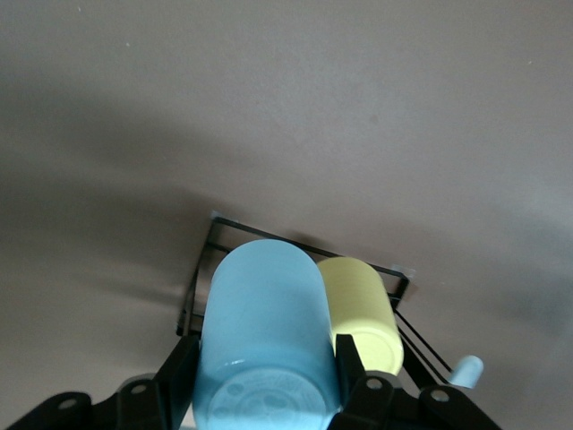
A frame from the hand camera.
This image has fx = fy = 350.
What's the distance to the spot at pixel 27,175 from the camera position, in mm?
295 mm

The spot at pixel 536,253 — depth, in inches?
17 in

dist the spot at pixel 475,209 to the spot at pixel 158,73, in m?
0.36 m

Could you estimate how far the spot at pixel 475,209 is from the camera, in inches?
16 in

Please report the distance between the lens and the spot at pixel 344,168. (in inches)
14 in

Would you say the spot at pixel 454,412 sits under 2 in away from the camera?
no

